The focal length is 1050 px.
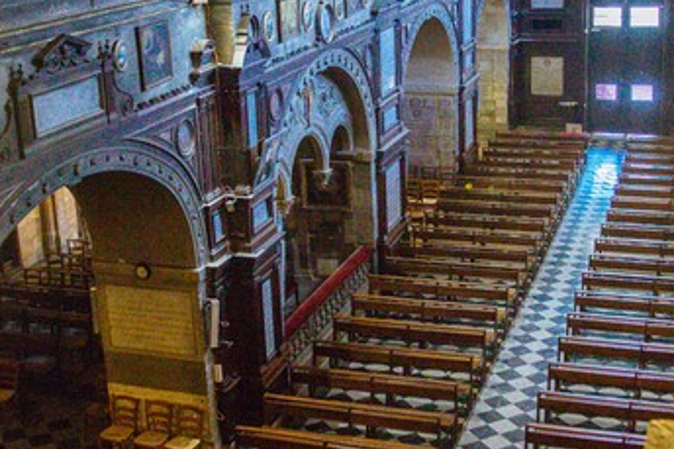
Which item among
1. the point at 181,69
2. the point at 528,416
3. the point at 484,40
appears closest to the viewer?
the point at 181,69

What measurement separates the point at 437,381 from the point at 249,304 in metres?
2.93

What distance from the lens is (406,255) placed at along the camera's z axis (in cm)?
2052

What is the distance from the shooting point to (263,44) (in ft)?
47.1

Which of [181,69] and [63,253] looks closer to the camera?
[181,69]

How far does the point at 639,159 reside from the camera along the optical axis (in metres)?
26.8

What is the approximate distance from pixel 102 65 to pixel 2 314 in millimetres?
8512

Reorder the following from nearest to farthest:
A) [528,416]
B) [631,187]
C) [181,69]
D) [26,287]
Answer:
[181,69], [528,416], [26,287], [631,187]

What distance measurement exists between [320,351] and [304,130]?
3778 millimetres

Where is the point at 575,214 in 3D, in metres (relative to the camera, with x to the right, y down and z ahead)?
(5.65, -0.24, 24.57)

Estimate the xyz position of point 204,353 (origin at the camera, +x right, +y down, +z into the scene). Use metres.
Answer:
(-1.72, 1.68, 13.86)

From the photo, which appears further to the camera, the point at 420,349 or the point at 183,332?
the point at 420,349

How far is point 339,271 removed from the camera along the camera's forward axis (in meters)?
19.1

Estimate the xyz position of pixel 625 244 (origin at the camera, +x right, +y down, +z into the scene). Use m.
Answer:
(5.68, 0.38, 20.32)

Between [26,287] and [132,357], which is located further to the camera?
[26,287]

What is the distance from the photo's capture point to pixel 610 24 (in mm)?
31903

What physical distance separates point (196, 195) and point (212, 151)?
27.4 inches

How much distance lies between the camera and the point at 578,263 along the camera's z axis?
21355mm

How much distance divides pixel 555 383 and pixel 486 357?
1.52 meters

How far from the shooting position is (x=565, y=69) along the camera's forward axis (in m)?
32.6

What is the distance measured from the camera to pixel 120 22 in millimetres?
11449

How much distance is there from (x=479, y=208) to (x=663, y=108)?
1203cm

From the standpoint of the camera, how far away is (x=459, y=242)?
21313 mm
